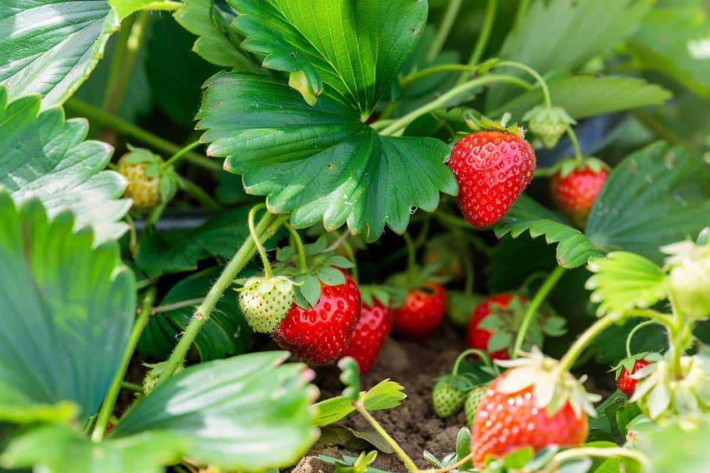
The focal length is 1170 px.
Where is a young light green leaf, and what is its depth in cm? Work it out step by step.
Location: (320, 157)
Opposite edges: (202, 109), (438, 202)
Apparent size = √((438 - 202)² + (202 - 109)²) = 254 px
Actual size ≈ 8.4 cm
Depth = focal length · actual size / apparent size = 1170 · 8.4 / 254 = 38.7 cm
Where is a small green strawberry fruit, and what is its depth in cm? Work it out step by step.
Location: (266, 302)
Opposite edges: (251, 327), (281, 276)
Apparent size = √((281 - 251)² + (327 - 276)²) = 59 px
Actual size ≈ 1.9 cm
Depth = focal length · actual size / apparent size = 1170 · 1.9 / 59 = 37.7 cm
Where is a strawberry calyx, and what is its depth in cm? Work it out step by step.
Location: (547, 384)
Opposite edges: (496, 361), (596, 411)
Apparent size = √((596 - 496)² + (411 - 361)²) = 112 px
Actual size ≈ 3.0 cm
Depth = focal length · actual size / apparent size = 1170 · 3.0 / 112 = 31.3 cm
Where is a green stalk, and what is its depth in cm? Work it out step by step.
Location: (218, 291)
Opposite edges: (155, 384), (273, 215)
Apparent size = √((273 - 155)² + (384 - 215)²) = 206 px
Actual size ≈ 6.5 cm
Depth = focal length · actual size / apparent size = 1170 · 6.5 / 206 = 36.9 cm
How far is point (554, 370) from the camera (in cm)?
31.7
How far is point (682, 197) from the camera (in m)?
0.462
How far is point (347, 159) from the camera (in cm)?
39.3
